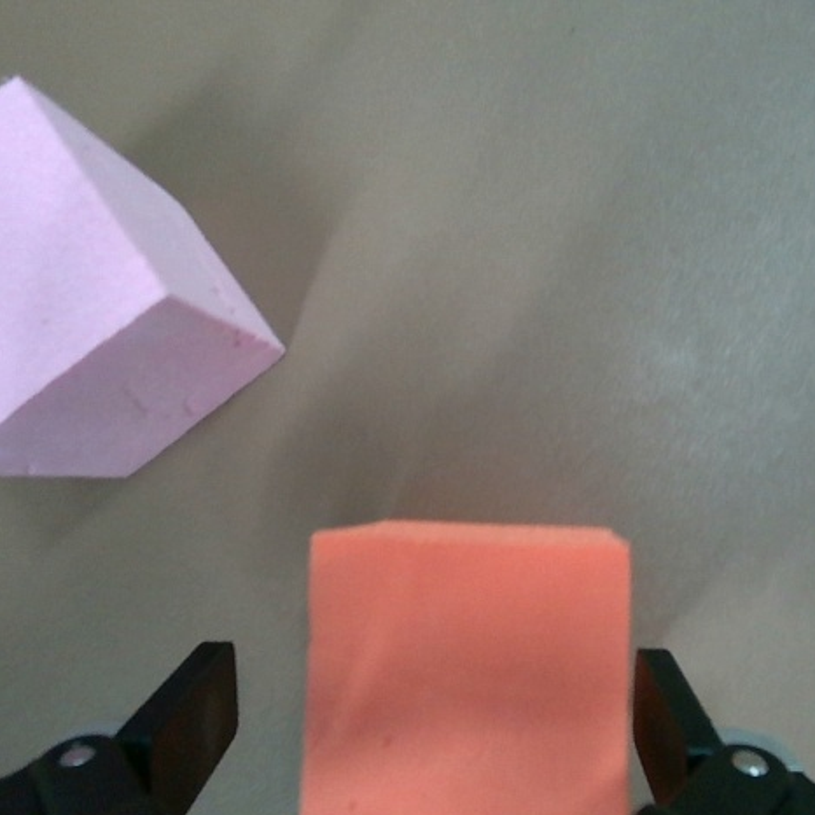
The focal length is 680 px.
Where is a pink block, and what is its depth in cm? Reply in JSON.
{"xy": [86, 327], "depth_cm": 13.5}
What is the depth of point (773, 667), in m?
0.172
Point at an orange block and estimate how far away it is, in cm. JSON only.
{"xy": [467, 665], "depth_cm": 12.9}
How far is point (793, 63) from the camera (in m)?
0.184
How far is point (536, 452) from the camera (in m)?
0.184
